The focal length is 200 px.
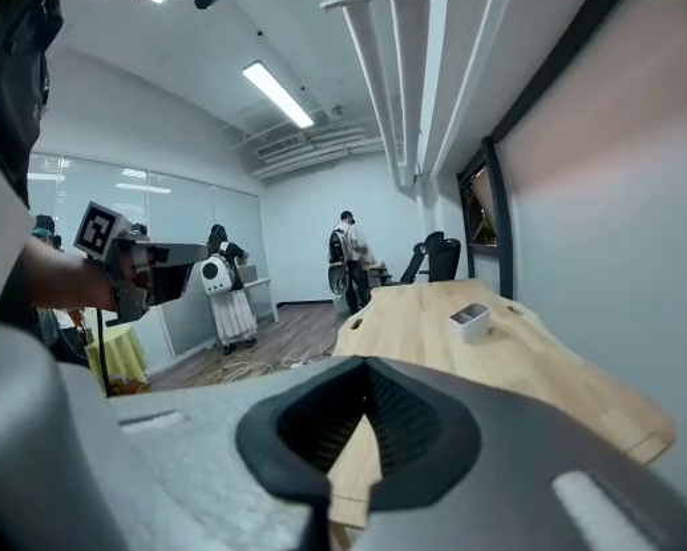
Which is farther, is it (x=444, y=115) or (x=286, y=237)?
(x=286, y=237)

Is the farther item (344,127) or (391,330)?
(344,127)

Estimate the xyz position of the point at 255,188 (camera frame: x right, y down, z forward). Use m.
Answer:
(-1.894, -1.805, 3.886)

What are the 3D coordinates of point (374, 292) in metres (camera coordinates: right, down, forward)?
(0.224, 0.125, 1.466)

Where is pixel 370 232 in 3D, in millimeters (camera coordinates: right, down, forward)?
(484, -794, 3596)

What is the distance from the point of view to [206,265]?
88.79 inches

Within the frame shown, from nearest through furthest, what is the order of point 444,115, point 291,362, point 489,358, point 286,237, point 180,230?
1. point 489,358
2. point 444,115
3. point 291,362
4. point 180,230
5. point 286,237

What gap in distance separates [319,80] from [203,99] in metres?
1.711

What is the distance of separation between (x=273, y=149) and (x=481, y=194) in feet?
11.773

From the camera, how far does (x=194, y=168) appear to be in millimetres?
2515

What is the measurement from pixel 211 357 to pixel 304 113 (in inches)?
132.04

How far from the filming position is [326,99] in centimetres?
237.5

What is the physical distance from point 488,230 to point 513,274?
0.923 meters

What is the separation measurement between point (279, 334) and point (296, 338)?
0.371 metres

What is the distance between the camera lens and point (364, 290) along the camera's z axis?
3.122 m

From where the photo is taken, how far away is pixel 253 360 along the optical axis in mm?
2236

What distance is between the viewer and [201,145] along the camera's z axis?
253.8 cm

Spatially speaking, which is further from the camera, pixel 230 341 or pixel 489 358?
pixel 230 341

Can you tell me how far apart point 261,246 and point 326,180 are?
1918 mm

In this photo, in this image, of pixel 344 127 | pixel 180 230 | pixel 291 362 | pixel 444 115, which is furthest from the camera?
pixel 344 127

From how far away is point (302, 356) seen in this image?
224.7cm

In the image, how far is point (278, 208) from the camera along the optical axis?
13.201 feet

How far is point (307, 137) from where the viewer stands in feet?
10.230
